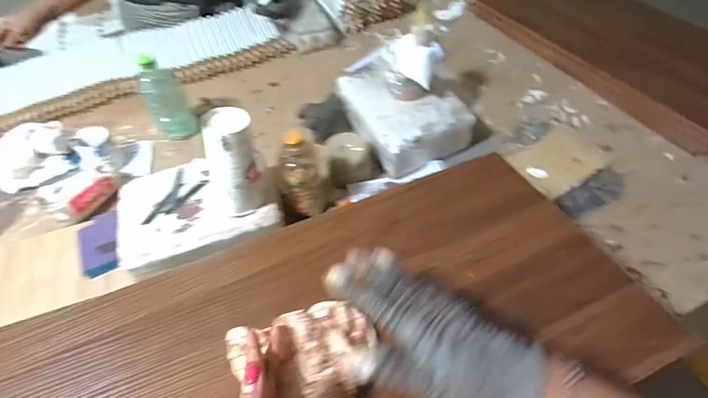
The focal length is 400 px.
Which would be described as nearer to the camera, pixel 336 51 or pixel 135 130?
pixel 135 130

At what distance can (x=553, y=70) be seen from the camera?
42.41 inches

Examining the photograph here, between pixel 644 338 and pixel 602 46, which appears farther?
pixel 602 46

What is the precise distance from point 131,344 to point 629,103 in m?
1.092

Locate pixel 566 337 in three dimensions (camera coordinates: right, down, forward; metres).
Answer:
(0.218, 0.142, 0.414)

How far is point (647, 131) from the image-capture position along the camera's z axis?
887 millimetres

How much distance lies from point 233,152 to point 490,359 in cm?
46.0

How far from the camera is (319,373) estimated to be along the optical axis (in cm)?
37.2

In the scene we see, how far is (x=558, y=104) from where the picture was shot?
102.2 cm

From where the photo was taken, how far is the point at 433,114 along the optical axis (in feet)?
2.724

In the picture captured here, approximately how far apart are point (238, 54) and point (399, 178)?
0.583 m

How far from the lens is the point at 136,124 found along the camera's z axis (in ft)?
3.366

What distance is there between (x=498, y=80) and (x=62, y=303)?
108.1 centimetres

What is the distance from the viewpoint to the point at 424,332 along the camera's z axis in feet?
0.952

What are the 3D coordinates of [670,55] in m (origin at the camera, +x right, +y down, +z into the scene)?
(0.766, -0.347, 0.977)

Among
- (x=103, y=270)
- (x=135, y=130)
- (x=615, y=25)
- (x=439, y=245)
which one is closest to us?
(x=439, y=245)

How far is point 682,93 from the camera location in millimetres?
999

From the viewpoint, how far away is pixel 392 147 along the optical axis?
0.804 meters

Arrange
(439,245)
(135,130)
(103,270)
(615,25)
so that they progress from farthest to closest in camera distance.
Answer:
(615,25) > (135,130) > (103,270) > (439,245)

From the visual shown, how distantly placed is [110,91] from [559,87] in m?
1.176

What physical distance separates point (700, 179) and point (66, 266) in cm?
123.6

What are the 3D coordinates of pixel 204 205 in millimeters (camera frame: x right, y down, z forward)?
(-264, 11, 712)

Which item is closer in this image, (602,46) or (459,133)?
(459,133)
